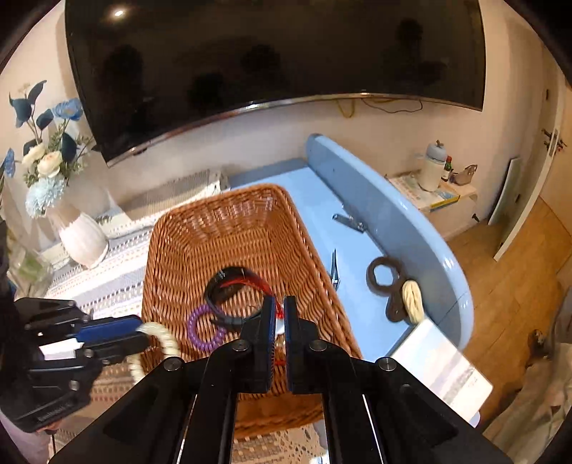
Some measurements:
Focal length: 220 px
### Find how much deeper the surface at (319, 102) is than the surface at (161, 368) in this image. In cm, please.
33.6

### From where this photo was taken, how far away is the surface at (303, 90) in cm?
28.3

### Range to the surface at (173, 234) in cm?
29.1

